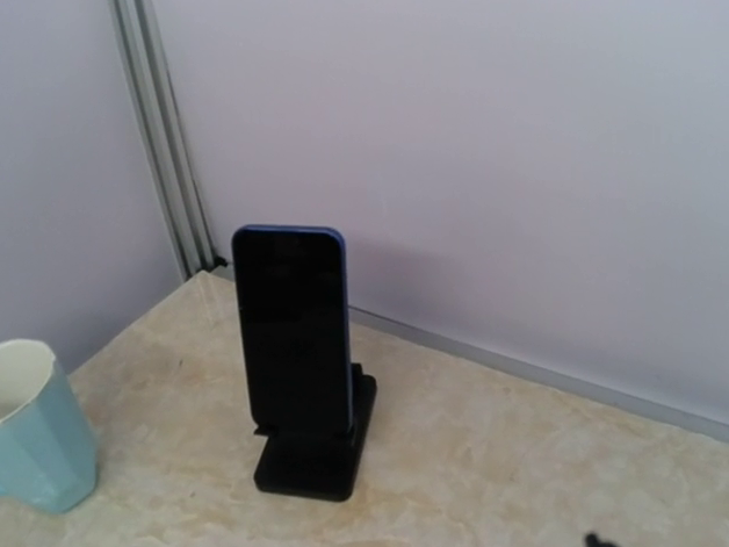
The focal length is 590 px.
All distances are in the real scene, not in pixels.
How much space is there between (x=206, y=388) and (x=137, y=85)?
300 millimetres

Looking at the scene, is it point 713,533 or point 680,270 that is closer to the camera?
point 713,533

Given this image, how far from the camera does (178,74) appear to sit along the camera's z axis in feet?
1.801

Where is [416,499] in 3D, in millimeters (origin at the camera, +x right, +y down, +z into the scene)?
(35, 153, 384)

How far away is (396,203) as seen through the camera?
0.491 metres

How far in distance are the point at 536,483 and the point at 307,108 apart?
0.343 m

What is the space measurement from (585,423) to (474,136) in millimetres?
228

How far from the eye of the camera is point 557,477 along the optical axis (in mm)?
387

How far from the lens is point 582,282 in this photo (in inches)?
17.05

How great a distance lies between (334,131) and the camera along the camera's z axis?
0.485 metres

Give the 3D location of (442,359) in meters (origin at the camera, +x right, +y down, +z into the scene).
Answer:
(0.066, 0.072, 0.492)

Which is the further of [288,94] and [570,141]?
[288,94]

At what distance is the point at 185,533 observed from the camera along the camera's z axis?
37.4 cm

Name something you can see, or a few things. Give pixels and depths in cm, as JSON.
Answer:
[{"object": "teal cup", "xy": [30, 424], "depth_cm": 33.2}]

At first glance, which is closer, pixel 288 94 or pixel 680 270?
pixel 680 270

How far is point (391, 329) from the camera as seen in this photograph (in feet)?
1.795

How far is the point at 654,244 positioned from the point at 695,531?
0.194 metres

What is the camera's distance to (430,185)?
1.516ft
